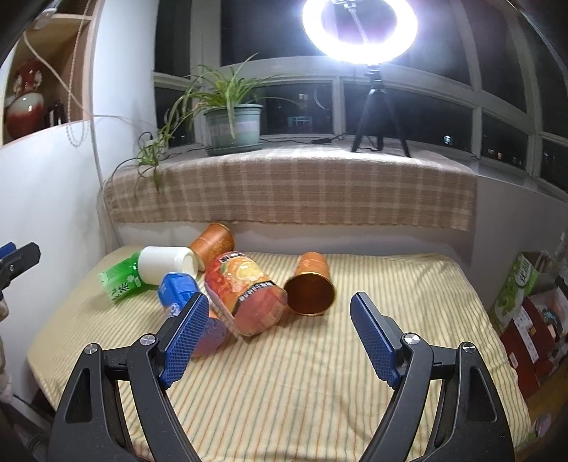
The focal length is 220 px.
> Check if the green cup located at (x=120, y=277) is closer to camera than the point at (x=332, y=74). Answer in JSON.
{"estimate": true}
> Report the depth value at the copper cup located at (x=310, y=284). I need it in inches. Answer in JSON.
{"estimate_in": 12.0}
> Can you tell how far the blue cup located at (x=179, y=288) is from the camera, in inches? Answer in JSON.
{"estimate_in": 10.3}
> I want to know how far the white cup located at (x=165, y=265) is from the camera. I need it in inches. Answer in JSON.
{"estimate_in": 12.7}
